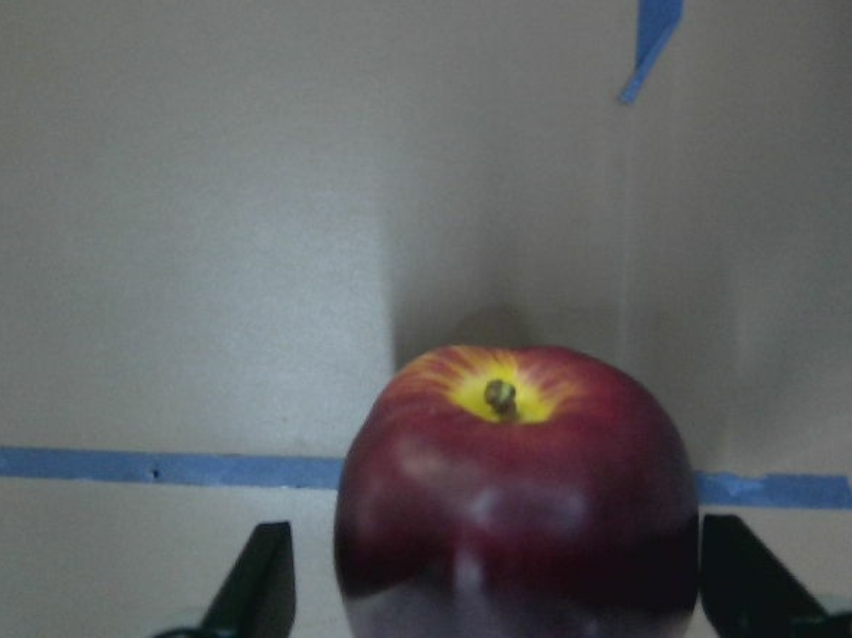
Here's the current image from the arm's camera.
1. up or down, tool frame, gripper line to the red apple, how far
(in inches)
up 0.9 in
2. How far sideways must you move the gripper to be aligned with the red apple, in inches?
right 0.1 in
3. Give the depth of the red apple relative to the camera. (in inches)
4.8 in
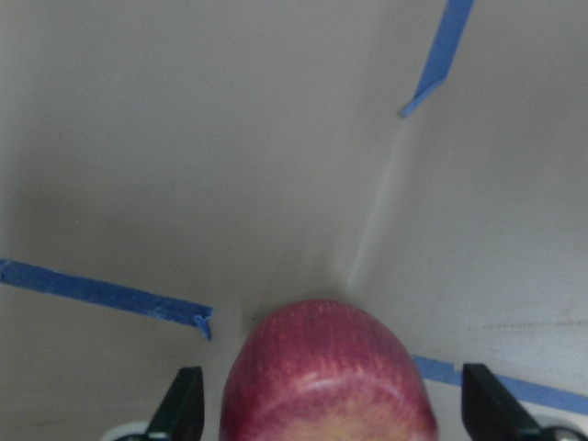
4. up or down, tool frame, gripper line to the red apple, how far
(in inches)
up 0.6 in
5. How far sideways must you move the gripper to be aligned with the red apple, in inches?
left 0.2 in
6. Give the depth of the red apple relative to the camera. (in inches)
5.1 in
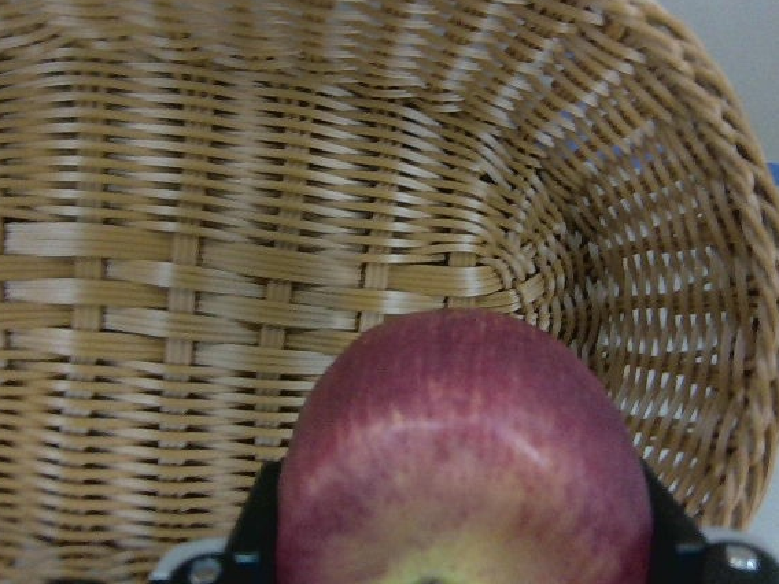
7. up or down, tool frame, gripper line to the red apple, how far
(in inches)
up 1.2 in
8. Give the depth of the red apple relative to the camera. (in inches)
4.3 in
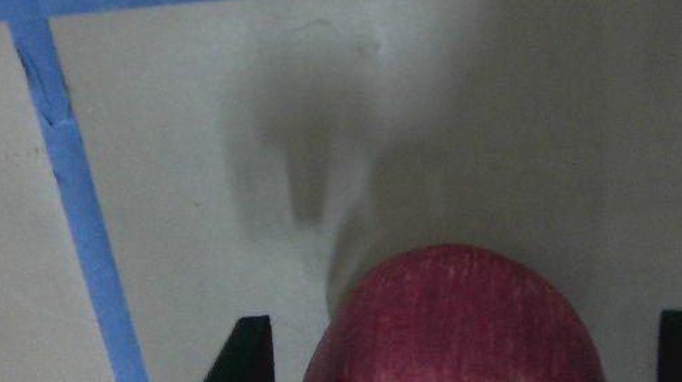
9. Give the depth of the red apple relative to the camera. (in inches)
5.4 in
